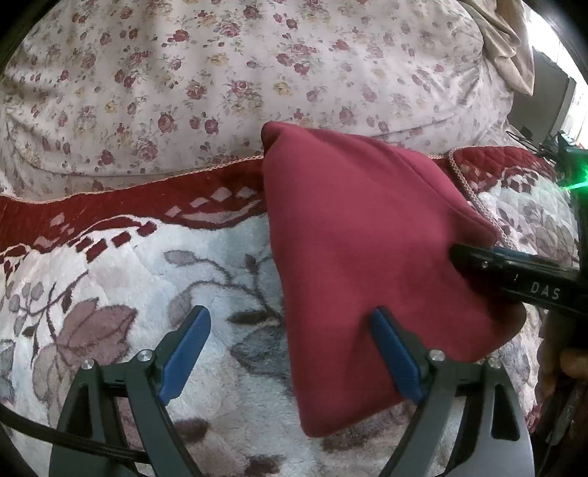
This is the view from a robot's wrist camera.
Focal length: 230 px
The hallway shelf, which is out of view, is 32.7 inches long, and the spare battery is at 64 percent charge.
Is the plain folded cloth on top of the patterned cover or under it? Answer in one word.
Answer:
On
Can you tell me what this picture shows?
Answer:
A folded dark red cloth lies on a floral-patterned cover, with black and blue gripper fingers in front of it and a hand and another black device at the right.
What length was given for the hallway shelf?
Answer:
The hallway shelf is given as 32.7 inches long.
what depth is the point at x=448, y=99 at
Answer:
31.3 cm.
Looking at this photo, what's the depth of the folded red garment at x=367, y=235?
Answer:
12.7 cm.
